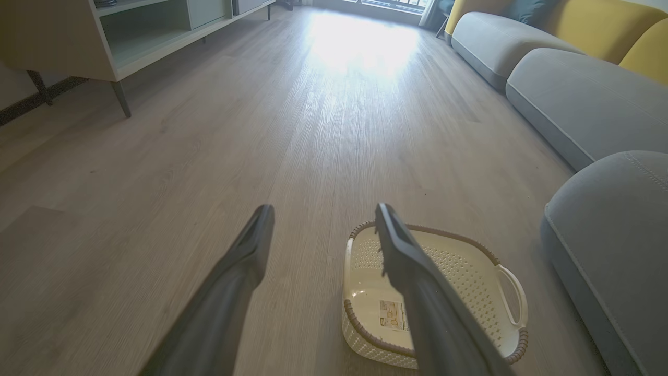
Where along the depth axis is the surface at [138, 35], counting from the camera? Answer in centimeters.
105.3 cm.
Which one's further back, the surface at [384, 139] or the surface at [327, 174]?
The surface at [384, 139].
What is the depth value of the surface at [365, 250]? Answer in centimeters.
54.0 cm.
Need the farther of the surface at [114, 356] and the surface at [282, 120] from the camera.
The surface at [282, 120].
